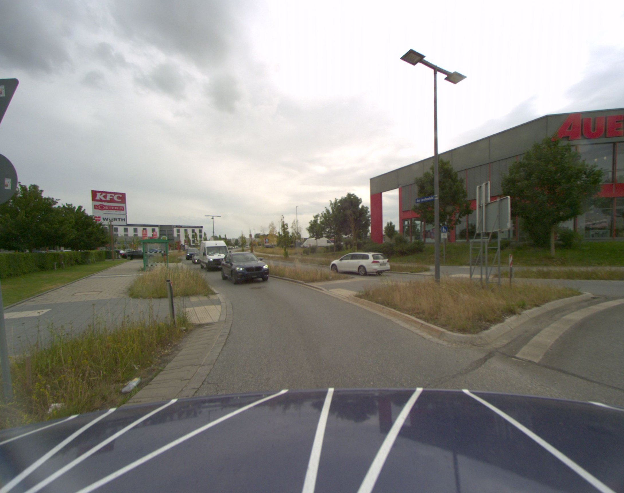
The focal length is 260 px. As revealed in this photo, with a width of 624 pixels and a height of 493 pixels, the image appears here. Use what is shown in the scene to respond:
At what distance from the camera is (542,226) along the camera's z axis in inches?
632

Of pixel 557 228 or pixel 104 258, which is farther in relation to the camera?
pixel 104 258

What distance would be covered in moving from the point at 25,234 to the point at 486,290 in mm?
28589

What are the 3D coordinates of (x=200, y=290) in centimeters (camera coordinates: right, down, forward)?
(-469, 189, 1157)

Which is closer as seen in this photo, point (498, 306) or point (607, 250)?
point (498, 306)

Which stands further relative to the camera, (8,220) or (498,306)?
(8,220)

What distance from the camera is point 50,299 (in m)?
10.8

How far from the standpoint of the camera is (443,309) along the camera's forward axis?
6.06m

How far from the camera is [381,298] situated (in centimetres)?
728

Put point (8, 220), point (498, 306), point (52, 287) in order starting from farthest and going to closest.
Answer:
point (8, 220) > point (52, 287) > point (498, 306)

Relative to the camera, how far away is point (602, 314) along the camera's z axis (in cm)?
566

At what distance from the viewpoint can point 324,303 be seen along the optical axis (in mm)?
8770

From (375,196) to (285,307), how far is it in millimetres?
35796

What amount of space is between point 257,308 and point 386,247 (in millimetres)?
21930

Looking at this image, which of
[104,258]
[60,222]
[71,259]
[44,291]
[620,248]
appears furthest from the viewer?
[104,258]

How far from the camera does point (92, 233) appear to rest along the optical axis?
29.9 metres

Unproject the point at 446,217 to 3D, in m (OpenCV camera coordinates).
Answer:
(12.37, -2.64, 23.07)

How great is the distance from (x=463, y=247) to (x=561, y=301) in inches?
821

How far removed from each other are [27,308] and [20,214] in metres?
16.2

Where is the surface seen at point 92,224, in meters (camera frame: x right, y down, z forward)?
(-23.36, -2.26, 30.30)

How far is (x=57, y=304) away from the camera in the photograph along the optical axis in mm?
9824

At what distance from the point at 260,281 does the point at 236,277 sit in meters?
2.12

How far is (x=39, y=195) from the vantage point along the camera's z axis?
70.9 feet
